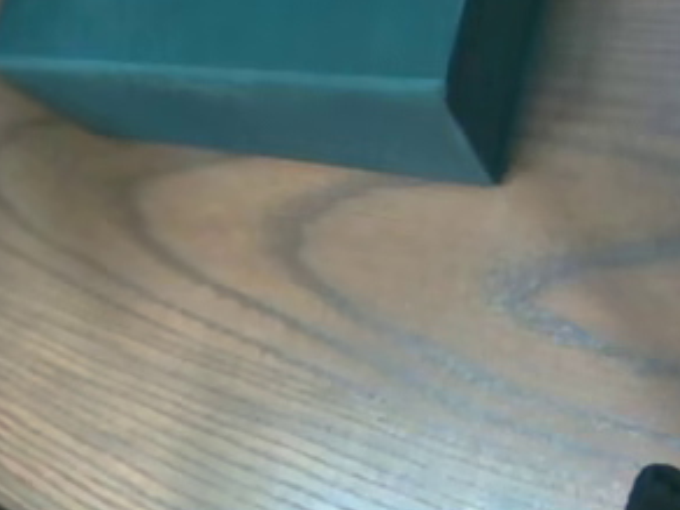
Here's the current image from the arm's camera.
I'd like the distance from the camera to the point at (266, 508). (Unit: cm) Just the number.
29.1
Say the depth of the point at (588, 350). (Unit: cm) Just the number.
26.3
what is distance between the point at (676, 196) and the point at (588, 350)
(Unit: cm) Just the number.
5.9
